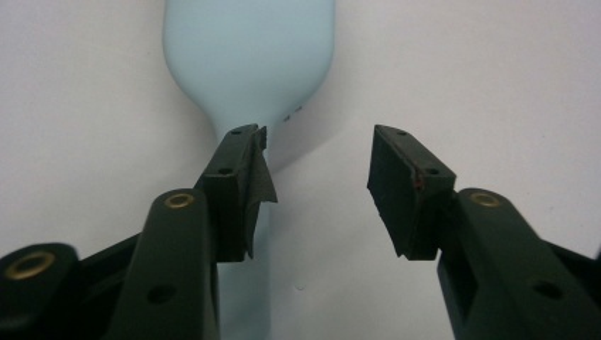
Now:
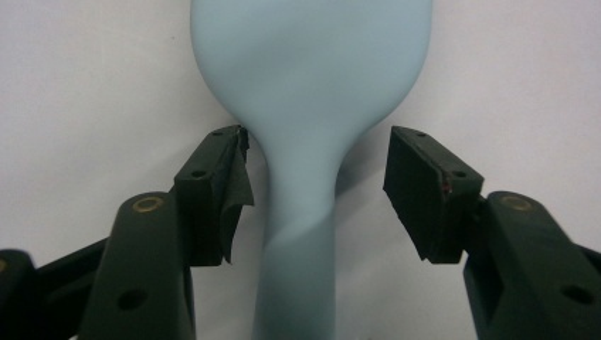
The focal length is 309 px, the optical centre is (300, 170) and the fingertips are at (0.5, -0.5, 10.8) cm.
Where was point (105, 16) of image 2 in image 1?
[94, 36]
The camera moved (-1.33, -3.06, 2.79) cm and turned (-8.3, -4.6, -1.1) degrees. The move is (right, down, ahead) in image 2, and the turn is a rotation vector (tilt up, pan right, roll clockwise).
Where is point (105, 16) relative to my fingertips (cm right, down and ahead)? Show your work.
Same point in image 1: (94, 36)
Lens distortion: small
With the camera's turn undone = (94, 36) rotated by (8.3, 4.6, 1.1) degrees = (117, -17)
Shift in y = -17 - 16 = -33 px
Pixels from centre = -17 - 170 = -187 px
Depth = (focal length × move down - pixels from centre × move ahead) / shift = (309 × (-3.06) - (-187) × 2.79) / (-33) = (-945.54 - (-521.73)) / (-33) = -423.81 / (-33) = 12.8 cm
Right of the camera ≈ -8.2 cm
Down from the camera ≈ -6.5 cm
From the fingertips = (right, down, depth) - fingertips = (-8.2, -6.5, 12.8) - (0.5, -0.5, 10.8) = (-8.7, -6.0, 2.0) cm
Between the fingers? no
